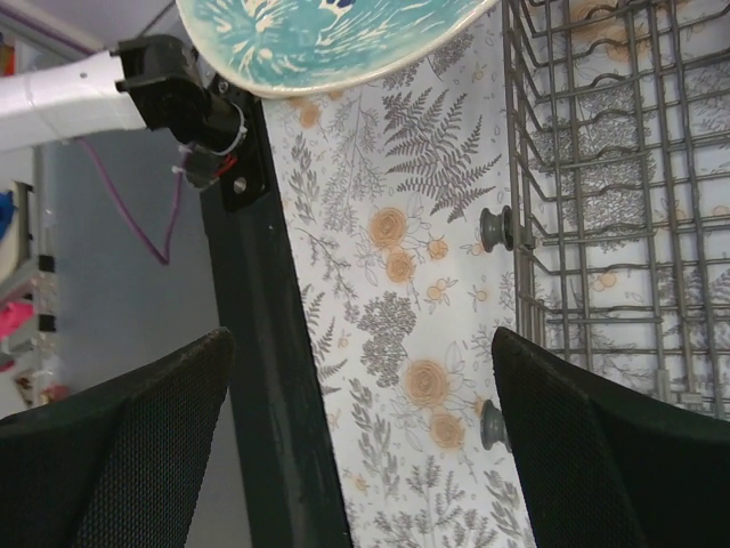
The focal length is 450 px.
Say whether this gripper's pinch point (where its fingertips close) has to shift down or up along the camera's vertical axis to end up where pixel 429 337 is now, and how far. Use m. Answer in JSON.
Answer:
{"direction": "down", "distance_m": 0.031}

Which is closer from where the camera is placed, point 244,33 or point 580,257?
point 244,33

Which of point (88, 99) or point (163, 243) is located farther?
point (163, 243)

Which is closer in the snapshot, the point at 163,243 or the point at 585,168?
the point at 585,168

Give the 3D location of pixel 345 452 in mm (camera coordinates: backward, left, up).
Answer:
(-413, 19, -160)

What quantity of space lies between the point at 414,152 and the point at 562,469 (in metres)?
0.365

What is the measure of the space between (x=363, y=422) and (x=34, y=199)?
2.732 feet

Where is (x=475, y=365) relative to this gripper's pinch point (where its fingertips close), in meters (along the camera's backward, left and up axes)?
(-0.213, -0.090, -0.051)

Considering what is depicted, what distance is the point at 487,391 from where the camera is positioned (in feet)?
1.162

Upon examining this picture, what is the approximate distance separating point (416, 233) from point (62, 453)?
361mm

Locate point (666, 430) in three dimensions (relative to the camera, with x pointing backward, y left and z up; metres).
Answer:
(-0.065, -0.044, -0.022)

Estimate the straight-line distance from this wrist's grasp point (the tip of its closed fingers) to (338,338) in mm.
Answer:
290

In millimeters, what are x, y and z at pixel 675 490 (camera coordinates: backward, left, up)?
(-60, -42, -29)

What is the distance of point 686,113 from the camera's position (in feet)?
0.987

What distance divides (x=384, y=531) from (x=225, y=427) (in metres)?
0.214

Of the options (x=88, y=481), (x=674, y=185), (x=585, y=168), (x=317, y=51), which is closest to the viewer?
(x=88, y=481)

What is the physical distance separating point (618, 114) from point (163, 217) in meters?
0.551

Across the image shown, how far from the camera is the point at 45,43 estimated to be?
681 millimetres

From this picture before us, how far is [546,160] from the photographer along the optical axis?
0.355 m

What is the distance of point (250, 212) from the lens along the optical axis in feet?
1.735

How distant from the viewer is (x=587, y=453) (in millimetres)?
83

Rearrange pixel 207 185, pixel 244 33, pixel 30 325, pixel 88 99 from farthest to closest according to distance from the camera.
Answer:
pixel 30 325 > pixel 207 185 > pixel 88 99 > pixel 244 33

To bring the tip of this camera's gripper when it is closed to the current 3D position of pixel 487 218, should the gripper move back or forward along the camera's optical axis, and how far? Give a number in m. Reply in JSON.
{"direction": "forward", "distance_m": 0.135}

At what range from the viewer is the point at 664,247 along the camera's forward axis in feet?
0.998

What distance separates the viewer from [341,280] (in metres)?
0.445

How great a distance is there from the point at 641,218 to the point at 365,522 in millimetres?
331

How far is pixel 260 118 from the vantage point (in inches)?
21.42
